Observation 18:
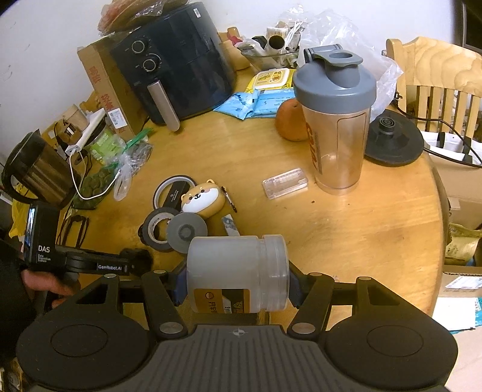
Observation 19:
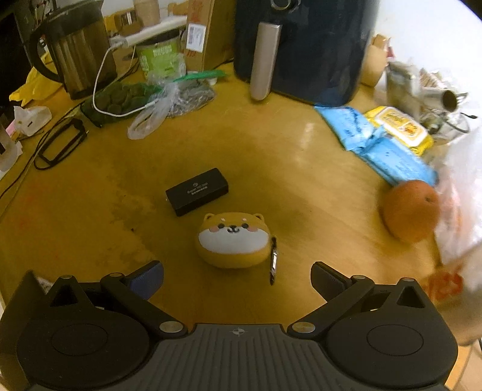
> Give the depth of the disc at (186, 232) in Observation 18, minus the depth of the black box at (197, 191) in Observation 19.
5.1 cm
